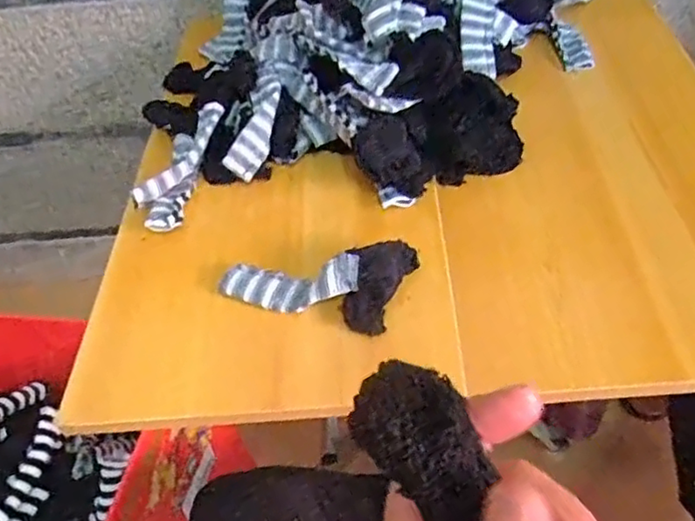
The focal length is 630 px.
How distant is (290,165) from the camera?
0.649 m

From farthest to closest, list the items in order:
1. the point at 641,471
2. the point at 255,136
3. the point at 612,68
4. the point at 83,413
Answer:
the point at 641,471
the point at 612,68
the point at 255,136
the point at 83,413

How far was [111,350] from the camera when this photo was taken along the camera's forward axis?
1.620 feet

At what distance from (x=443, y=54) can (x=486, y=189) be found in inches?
5.41

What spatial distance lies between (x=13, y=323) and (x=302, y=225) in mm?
491

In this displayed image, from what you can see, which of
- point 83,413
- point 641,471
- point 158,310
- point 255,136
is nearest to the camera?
point 83,413

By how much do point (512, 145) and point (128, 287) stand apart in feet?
1.239

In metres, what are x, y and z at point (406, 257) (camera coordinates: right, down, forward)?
(0.049, -0.003, 0.513)

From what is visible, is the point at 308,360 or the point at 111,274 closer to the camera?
the point at 308,360

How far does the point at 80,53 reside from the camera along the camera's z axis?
0.959 metres

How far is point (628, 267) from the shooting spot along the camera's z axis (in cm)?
51.1

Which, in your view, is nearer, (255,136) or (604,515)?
(255,136)

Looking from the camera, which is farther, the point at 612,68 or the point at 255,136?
the point at 612,68

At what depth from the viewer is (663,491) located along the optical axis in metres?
0.848

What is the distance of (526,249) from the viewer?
0.535 m

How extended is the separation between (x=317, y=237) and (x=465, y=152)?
6.65 inches

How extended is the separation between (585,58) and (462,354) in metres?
0.440

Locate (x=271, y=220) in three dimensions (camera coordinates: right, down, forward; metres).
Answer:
(-0.071, -0.038, 0.596)

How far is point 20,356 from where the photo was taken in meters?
0.851

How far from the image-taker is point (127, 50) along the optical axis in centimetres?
95.0

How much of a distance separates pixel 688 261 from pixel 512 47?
0.365m

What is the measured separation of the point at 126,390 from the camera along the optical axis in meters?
0.474

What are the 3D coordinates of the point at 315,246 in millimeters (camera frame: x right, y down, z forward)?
(-29, -12, 564)
